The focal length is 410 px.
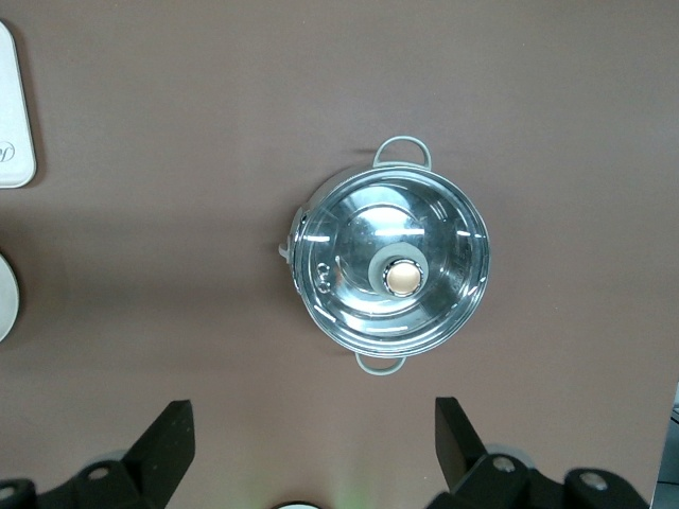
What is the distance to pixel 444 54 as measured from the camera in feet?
1.902

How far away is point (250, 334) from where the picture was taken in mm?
650

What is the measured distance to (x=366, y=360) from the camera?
669 millimetres

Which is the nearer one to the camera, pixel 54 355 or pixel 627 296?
pixel 54 355

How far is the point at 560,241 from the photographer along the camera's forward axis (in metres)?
0.652

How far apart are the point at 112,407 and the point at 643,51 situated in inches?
38.69

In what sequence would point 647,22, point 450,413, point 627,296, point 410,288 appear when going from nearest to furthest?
point 450,413, point 410,288, point 647,22, point 627,296

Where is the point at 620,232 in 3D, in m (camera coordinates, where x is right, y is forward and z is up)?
(0.447, 0.655, 0.038)

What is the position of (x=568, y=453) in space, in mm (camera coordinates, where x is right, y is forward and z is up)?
(412, 741, -360)

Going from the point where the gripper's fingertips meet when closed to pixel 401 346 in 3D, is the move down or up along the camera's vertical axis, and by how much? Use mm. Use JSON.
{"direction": "down", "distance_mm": 58}

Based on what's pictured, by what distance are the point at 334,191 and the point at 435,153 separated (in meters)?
0.208

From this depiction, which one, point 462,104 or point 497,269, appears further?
point 497,269

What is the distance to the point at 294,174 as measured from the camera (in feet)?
1.974

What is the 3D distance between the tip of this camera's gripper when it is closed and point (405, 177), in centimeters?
36.9

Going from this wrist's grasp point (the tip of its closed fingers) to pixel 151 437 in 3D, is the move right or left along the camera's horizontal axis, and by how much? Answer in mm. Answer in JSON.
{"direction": "left", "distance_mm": 46}

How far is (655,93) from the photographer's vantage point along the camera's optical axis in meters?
0.610

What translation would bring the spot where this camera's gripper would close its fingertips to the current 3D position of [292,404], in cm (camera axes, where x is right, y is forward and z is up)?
(-7.2, 51.8, -18.7)

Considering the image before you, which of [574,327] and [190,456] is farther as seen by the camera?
[574,327]

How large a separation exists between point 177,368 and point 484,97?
0.629 metres

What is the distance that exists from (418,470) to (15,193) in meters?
0.778

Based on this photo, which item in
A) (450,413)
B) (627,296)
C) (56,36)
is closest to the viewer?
(450,413)

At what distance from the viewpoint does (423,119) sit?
59.7cm

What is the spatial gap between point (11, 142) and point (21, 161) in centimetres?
2.7

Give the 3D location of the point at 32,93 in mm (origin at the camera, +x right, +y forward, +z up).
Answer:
(-421, 552, 221)

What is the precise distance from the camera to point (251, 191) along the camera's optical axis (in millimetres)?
603

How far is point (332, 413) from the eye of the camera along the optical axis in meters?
0.690

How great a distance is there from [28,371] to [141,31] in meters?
0.541
